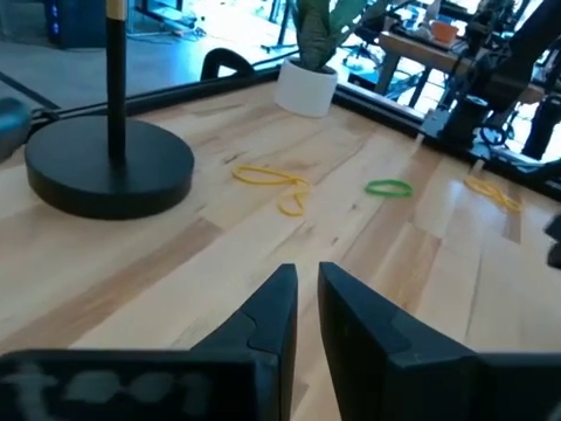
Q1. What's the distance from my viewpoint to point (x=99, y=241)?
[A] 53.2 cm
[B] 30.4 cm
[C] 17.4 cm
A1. B

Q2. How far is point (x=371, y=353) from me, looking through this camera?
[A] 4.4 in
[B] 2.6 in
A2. B

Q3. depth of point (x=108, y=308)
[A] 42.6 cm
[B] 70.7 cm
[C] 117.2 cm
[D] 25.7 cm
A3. D

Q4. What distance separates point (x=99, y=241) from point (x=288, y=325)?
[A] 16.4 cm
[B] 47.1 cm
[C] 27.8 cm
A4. C

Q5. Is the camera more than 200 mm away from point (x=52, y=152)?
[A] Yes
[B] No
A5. A

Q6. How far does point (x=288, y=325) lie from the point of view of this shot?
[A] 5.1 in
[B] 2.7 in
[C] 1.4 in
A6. B

